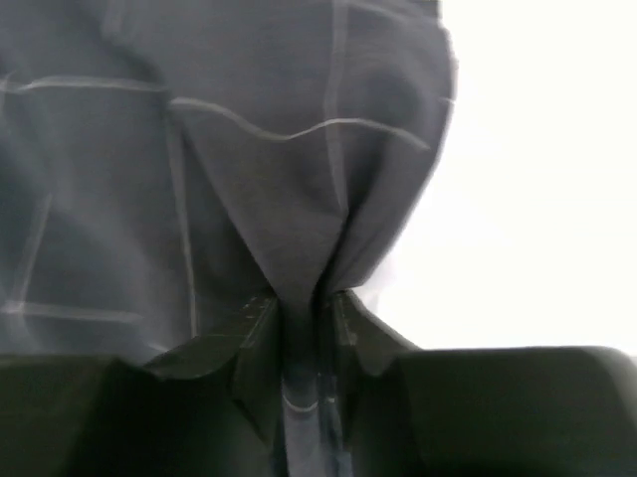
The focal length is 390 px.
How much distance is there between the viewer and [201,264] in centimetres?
15.4

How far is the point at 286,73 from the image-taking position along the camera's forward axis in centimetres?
15.6

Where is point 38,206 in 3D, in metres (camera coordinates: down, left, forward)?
(-0.015, 0.117, 0.160)

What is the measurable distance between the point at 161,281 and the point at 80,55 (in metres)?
0.101

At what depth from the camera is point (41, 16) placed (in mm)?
158

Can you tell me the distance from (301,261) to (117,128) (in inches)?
3.78

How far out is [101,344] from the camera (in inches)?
6.26

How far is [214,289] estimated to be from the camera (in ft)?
0.501

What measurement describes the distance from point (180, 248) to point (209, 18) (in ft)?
0.311

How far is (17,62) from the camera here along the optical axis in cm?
15.9

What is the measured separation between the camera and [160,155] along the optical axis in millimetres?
159

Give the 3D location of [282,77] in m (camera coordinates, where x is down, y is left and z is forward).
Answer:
(-0.067, 0.015, 0.156)

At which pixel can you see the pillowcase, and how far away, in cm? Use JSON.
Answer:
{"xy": [249, 149], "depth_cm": 15.0}

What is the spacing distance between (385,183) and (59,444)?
0.136m

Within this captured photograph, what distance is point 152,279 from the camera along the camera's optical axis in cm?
15.8
